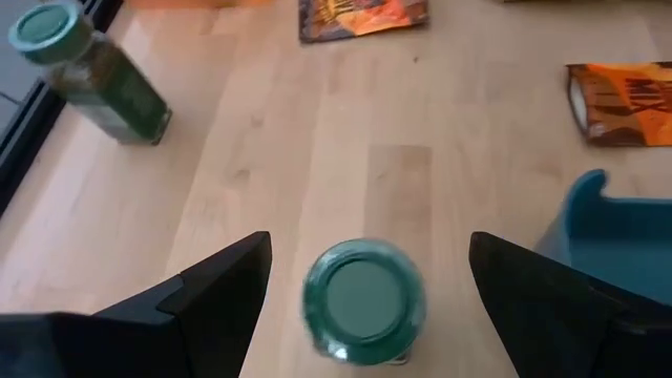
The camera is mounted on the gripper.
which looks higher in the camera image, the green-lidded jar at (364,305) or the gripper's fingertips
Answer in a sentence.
The gripper's fingertips are higher in the camera image.

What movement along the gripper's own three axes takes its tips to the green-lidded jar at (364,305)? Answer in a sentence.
The fingertips need to go 0.001 m left, 0.023 m down and 0.003 m forward.

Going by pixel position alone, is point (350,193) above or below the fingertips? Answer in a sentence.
In the 2D image, point (350,193) is above the fingertips.

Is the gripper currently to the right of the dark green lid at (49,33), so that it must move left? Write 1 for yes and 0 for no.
1

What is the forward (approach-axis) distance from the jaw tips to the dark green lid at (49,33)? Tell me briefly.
0.131 m more.

